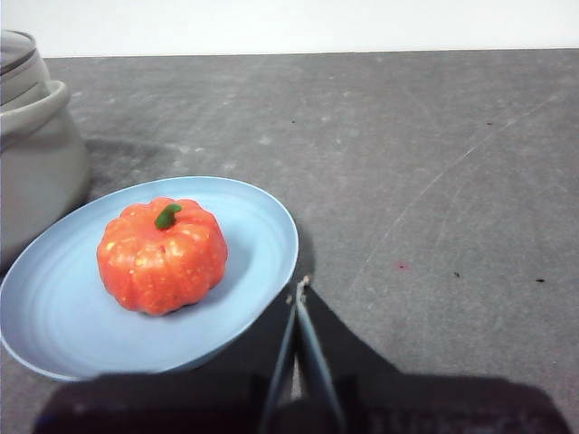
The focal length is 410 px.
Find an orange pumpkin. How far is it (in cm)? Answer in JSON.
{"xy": [161, 253], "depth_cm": 24.1}
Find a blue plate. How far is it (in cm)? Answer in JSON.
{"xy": [67, 330], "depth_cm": 26.4}
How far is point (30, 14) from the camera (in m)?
0.79
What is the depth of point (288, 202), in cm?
36.8
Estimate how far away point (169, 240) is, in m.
0.25
